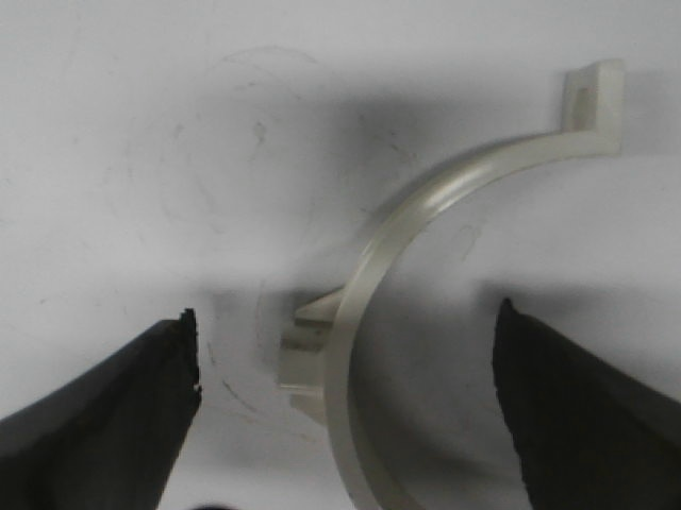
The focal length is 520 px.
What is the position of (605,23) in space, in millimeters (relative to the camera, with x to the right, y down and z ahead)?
(67, -53, 134)

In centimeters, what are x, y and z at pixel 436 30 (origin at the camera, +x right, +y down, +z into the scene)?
(2.5, -5.2, 13.7)

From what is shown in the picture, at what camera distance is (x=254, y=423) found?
148 mm

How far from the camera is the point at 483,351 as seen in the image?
14.3 cm

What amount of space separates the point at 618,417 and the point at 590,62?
95 mm

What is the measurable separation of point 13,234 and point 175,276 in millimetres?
47

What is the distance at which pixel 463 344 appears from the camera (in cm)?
14.3

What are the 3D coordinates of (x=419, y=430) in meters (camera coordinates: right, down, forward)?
(0.022, 0.055, 0.146)

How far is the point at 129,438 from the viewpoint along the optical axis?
3.37 inches

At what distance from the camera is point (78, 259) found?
0.483 feet

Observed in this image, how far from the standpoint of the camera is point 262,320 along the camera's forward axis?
0.477ft

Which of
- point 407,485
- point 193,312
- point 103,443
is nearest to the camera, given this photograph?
point 103,443

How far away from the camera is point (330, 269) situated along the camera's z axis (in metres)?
0.143

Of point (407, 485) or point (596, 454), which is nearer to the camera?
point (596, 454)

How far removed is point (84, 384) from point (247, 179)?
0.072 m

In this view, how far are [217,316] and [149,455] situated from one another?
0.055 meters

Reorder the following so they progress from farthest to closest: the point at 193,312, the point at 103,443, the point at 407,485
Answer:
the point at 407,485, the point at 193,312, the point at 103,443

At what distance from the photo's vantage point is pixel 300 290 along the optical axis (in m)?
0.144

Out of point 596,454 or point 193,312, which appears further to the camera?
point 193,312

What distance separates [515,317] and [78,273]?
0.117 meters

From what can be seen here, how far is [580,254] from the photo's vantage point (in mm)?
139

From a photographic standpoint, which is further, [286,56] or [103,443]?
[286,56]
